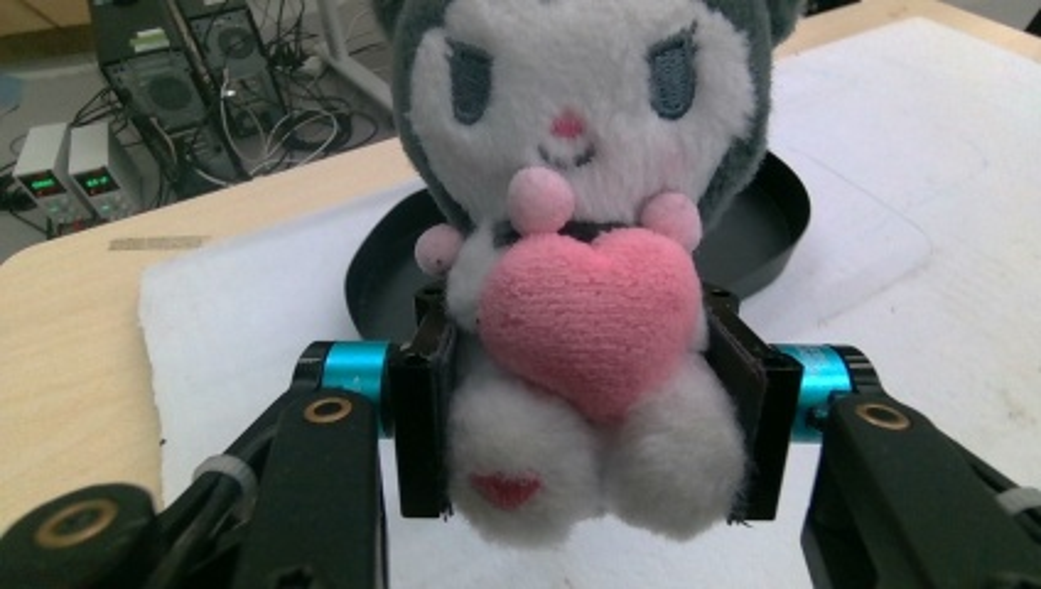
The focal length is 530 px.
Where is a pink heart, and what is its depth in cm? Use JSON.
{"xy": [590, 305], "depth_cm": 7.5}
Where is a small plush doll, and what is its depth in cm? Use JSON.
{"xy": [583, 104], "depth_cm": 8.2}
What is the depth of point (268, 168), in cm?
139.5
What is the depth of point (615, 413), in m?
0.079
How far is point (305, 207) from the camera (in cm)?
39.3
